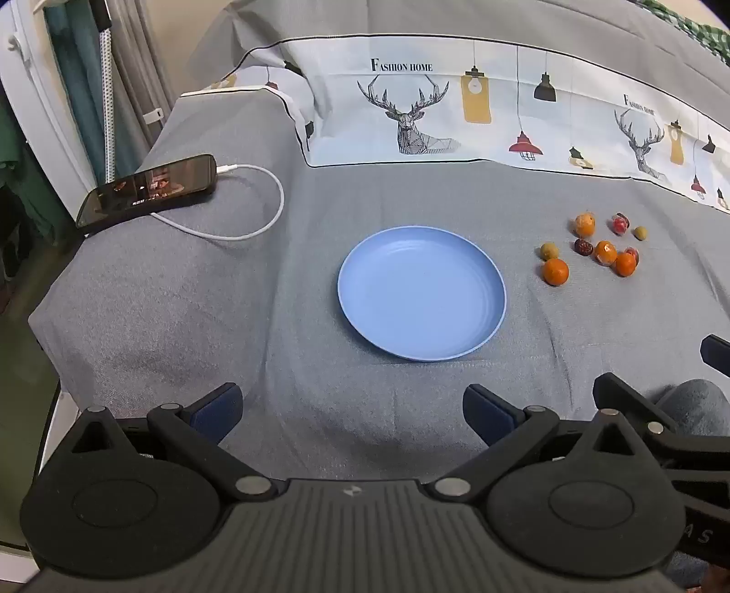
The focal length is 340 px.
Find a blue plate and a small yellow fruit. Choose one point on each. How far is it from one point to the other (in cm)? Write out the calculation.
Blue plate: at (422, 293), depth ≈ 40.5 cm
Small yellow fruit: at (548, 252), depth ≈ 42.5 cm
Gap in the image plane ≈ 20.5 cm
Depth gap = 42.5 − 40.5 = 2.0 cm
Straight-line distance = √(gap in the image plane² + depth gap²) = √(20.5² + 2.0²) = 20.6 cm
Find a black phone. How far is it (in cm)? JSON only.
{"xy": [183, 182], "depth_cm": 29.9}
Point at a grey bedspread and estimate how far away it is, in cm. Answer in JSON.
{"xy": [155, 314], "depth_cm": 23.9}
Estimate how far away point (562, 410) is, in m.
0.31
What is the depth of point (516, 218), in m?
0.49
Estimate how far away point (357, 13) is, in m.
0.50
